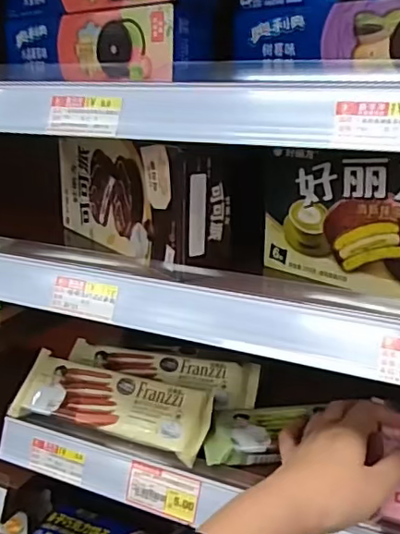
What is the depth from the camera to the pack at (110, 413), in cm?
55.8
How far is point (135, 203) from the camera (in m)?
0.501
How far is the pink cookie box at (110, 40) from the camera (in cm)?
46.2
